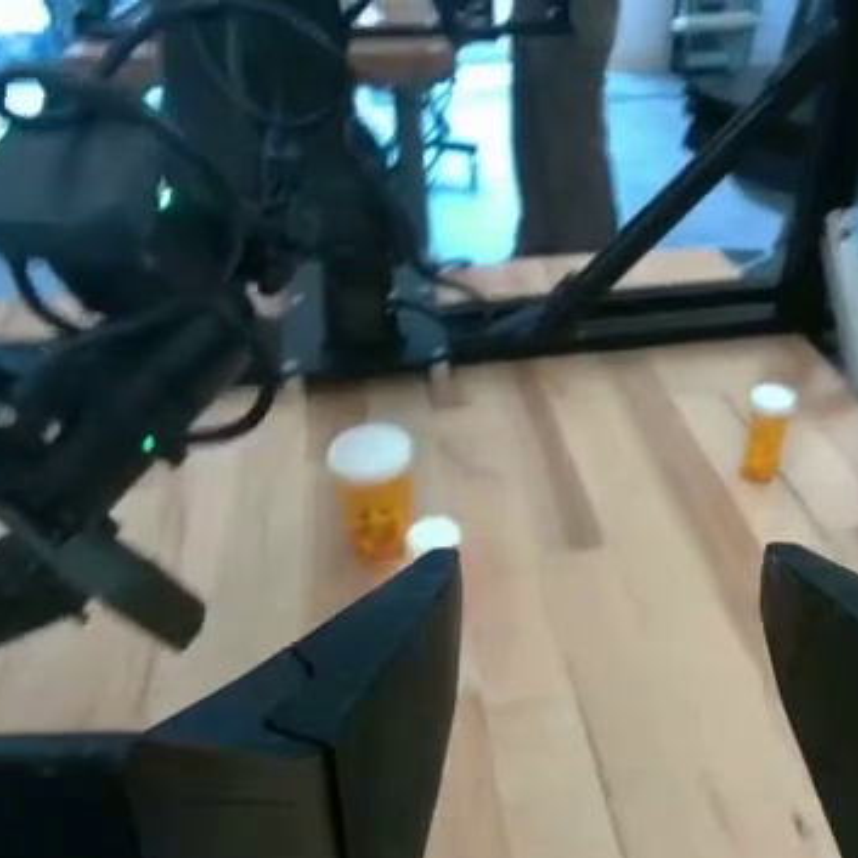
Along its longest axis, the orange bottle measures 0.086m.
The width across the orange bottle works out to 0.038m.
